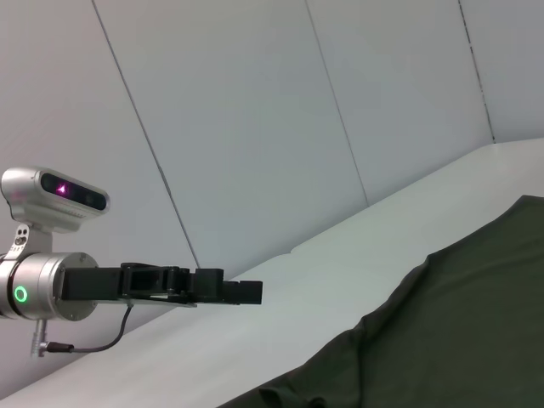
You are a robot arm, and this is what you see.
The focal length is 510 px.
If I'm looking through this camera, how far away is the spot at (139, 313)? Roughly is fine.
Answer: 87 cm
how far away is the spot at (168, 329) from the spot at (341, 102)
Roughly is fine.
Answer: 56 cm
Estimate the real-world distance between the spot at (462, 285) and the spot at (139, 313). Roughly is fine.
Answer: 53 cm
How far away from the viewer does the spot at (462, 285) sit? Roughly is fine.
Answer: 58 cm
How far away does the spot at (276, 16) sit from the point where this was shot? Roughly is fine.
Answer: 96 cm
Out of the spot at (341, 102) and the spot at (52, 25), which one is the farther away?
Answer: the spot at (341, 102)
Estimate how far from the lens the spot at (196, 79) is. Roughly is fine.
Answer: 90 cm
